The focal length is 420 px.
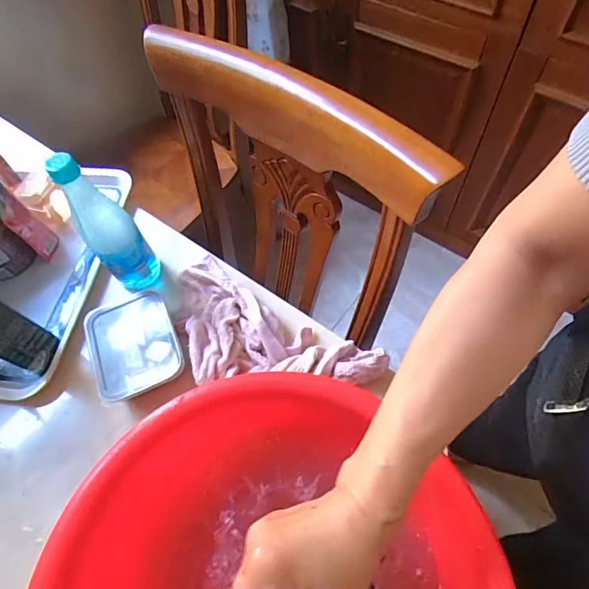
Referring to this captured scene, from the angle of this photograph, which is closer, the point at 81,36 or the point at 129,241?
the point at 129,241

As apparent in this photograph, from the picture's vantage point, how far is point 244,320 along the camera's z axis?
1.916 ft

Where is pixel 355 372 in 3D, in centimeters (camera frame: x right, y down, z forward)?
(7.3, 9.3, 50.5)

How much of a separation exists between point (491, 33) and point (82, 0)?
1019 mm

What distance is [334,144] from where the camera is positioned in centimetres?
46.4

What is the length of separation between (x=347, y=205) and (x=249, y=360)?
3.855 ft

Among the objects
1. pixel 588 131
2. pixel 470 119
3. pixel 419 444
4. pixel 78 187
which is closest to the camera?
pixel 588 131

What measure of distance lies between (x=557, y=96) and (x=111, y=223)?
1.03 metres

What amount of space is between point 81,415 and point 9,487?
106 mm

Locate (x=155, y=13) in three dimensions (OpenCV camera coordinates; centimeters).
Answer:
(-37.3, -75.4, 111.4)

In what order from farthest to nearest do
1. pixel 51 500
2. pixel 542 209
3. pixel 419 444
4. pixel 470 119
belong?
pixel 470 119
pixel 51 500
pixel 419 444
pixel 542 209

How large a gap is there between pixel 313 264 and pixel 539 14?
28.01 inches

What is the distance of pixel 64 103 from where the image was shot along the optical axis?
4.758 ft

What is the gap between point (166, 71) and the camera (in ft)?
1.87

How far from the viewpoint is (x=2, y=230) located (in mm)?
612

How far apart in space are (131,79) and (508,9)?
1.13 metres

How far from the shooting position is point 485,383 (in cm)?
29.3

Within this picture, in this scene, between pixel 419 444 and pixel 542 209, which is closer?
pixel 542 209

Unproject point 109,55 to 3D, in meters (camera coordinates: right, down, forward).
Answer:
(-0.563, -0.729, 1.278)

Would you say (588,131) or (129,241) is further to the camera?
(129,241)

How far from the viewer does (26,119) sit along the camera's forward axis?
4.912 ft

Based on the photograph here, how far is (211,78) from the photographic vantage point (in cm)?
52.9

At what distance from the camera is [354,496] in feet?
0.98
